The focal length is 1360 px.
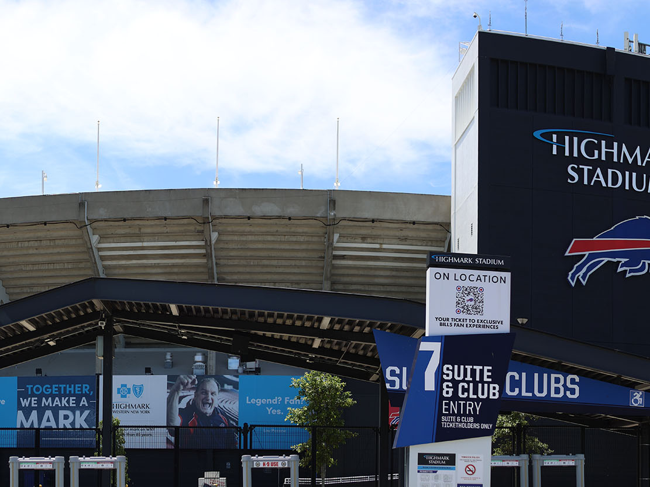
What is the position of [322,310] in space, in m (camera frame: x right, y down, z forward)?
(-0.05, 0.91, 18.40)

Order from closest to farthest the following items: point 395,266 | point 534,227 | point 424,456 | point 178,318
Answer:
point 424,456 < point 178,318 < point 534,227 < point 395,266

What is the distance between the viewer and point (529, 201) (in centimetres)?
4447

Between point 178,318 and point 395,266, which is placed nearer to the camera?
point 178,318

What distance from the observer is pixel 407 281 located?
2120 inches

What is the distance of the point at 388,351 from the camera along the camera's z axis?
18.1 meters

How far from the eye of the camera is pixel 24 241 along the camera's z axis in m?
51.3

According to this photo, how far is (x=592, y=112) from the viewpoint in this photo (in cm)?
4561

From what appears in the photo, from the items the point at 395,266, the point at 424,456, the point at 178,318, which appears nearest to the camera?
the point at 424,456

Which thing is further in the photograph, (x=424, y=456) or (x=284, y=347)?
(x=284, y=347)

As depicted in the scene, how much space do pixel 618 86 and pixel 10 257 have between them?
23.7m

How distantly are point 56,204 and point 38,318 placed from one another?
29.2 metres

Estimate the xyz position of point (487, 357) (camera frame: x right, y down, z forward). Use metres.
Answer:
(1.99, 1.40, 16.89)

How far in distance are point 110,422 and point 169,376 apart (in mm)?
30544

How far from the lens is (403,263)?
52.7 m

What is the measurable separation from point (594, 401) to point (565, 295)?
24231 millimetres

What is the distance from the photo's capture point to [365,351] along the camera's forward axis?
22097 mm

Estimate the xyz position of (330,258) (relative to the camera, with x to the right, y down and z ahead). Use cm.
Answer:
(21, 58, 5198)

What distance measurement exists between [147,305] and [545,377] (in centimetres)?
605

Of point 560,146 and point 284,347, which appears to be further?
point 560,146

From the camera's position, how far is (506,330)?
16.9m

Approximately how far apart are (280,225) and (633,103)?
13.2 metres

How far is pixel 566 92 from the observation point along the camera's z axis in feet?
149
